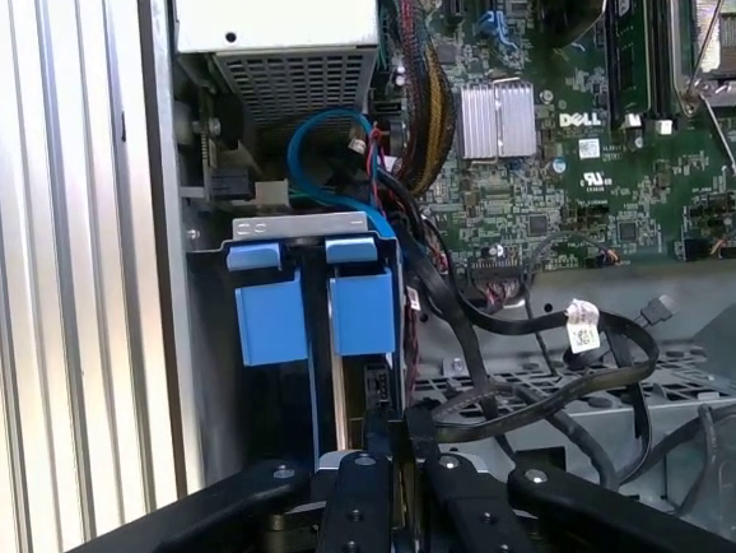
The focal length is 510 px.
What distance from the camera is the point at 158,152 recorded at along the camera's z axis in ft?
0.490

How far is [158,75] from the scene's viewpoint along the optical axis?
0.147 meters

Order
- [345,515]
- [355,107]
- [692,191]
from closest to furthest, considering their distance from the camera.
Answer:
[345,515] < [355,107] < [692,191]

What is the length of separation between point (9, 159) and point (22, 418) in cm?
16.2

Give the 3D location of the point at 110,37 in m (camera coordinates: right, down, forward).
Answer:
(-0.161, -0.149, 0.306)

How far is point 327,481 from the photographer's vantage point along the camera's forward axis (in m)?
0.110

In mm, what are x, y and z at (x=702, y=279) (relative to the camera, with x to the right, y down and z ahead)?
(217, 2, 329)

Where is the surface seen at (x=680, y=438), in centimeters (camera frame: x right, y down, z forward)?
(13.5, 7.0, 21.9)

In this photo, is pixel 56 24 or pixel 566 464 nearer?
pixel 566 464

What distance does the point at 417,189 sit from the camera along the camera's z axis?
242mm

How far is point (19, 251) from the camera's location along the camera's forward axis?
1.001 ft

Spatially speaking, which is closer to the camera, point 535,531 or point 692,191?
point 535,531

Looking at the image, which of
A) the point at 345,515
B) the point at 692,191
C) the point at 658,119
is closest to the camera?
the point at 345,515

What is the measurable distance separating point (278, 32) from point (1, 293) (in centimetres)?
26.6

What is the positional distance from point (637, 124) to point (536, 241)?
87 millimetres

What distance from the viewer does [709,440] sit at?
193 mm

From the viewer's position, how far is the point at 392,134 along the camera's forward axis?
0.901 feet

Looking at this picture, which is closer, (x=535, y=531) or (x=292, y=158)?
(x=535, y=531)

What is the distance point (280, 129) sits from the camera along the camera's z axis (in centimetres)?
23.9

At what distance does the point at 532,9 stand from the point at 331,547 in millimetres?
322

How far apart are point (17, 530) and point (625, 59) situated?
18.70 inches

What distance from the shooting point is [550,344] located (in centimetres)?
32.0

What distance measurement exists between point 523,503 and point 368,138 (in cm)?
15.6
